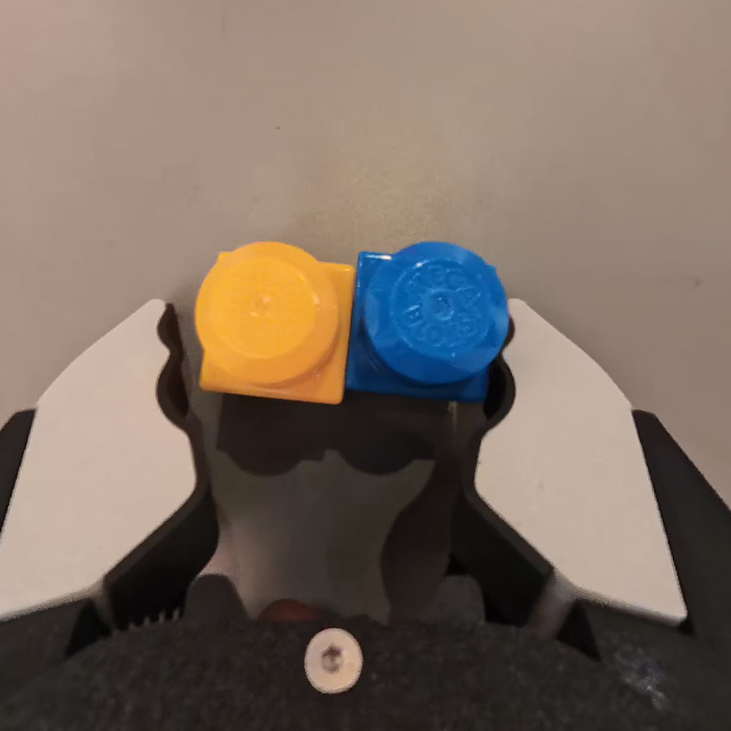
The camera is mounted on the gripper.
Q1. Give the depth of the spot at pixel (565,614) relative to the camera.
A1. 6.5 cm

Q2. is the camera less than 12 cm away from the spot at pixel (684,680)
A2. Yes

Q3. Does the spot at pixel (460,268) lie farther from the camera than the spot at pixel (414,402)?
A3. No

